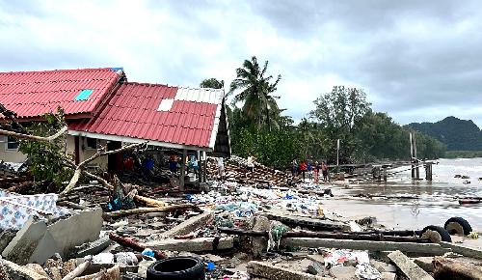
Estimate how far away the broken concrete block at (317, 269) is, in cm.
628.5
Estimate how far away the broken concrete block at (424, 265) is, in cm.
650.4
